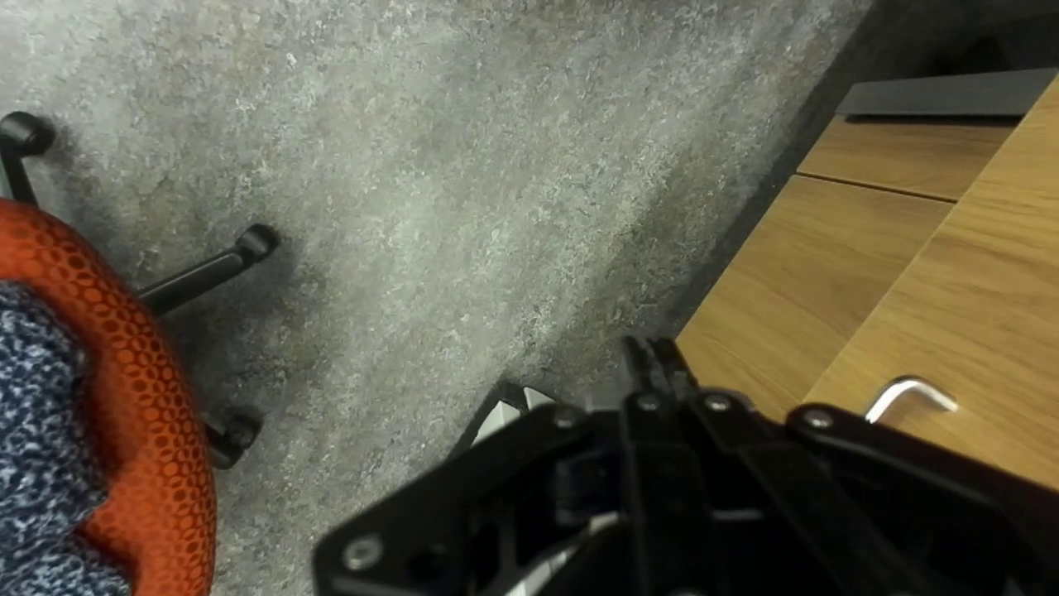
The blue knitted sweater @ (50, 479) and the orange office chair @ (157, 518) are 14.4 centimetres apart.
